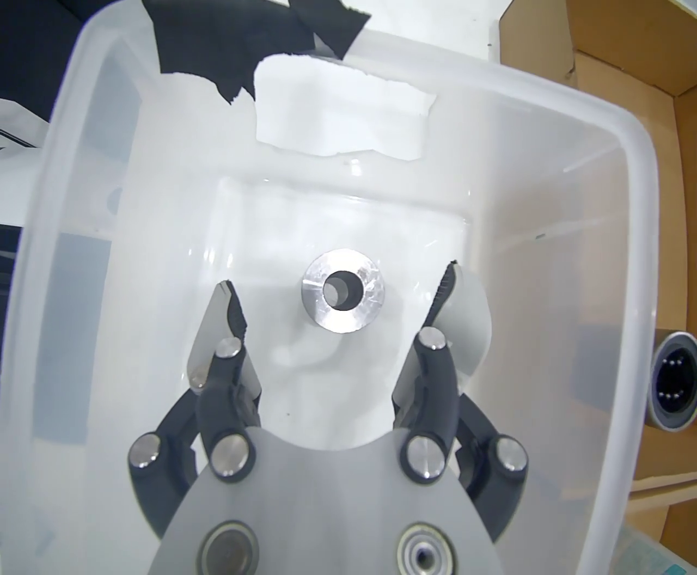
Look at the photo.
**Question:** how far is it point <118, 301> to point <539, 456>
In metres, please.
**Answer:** 0.188

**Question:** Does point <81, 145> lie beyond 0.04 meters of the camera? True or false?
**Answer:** true

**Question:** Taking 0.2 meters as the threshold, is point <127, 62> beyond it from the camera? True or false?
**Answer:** false

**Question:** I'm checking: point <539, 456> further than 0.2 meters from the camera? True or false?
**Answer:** false

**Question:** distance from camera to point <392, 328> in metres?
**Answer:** 0.169

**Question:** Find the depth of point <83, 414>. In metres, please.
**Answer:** 0.087

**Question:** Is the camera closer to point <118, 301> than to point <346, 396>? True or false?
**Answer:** true

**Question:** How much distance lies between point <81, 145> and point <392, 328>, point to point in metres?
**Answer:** 0.165

